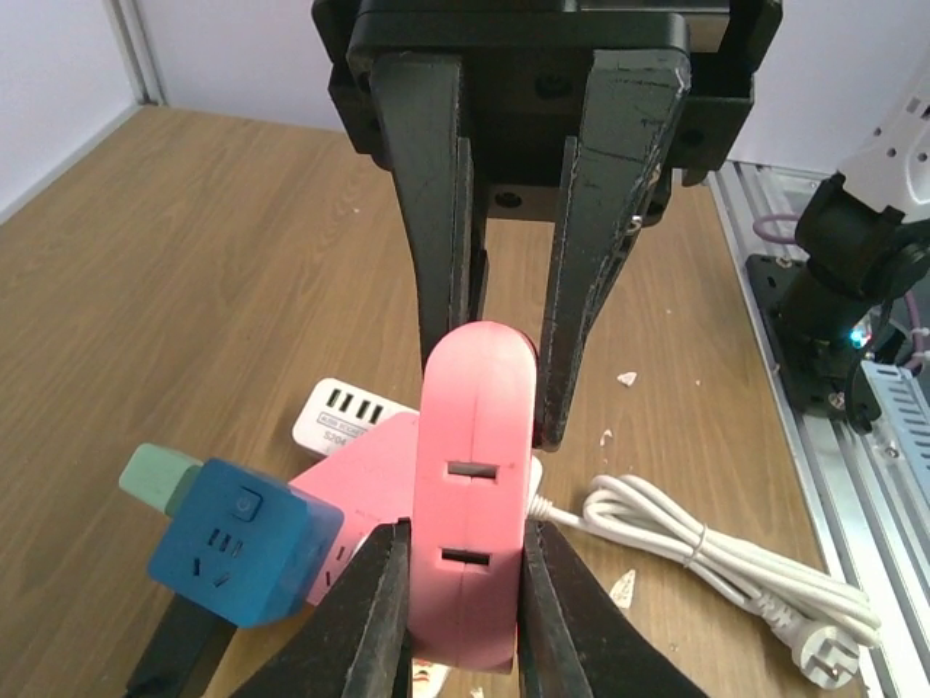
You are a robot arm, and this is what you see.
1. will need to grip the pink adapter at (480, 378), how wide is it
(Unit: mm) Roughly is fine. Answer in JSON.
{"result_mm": 16}
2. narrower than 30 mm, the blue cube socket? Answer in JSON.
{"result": false}
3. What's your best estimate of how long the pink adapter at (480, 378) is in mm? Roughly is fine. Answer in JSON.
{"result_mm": 51}
